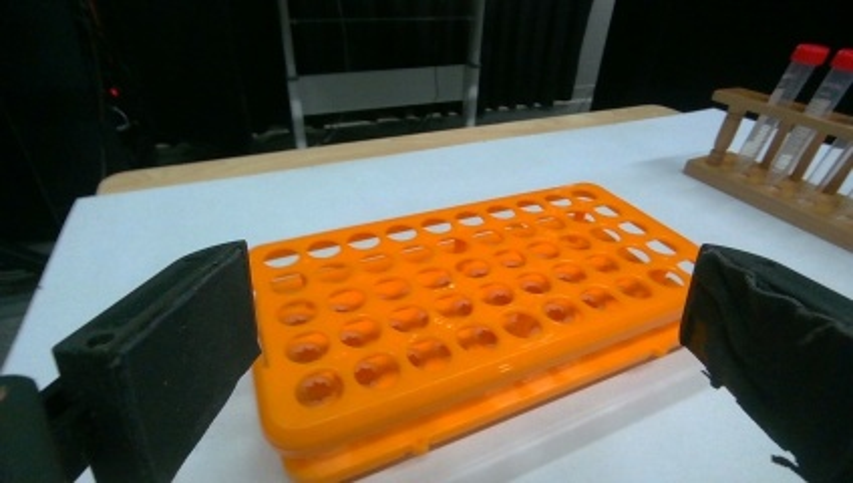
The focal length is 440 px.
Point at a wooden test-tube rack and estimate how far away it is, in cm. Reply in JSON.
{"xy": [719, 168], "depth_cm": 43.3}
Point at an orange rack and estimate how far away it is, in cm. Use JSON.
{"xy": [449, 314], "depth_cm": 20.8}
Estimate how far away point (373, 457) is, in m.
0.17
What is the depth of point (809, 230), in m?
0.36
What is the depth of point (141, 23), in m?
1.51
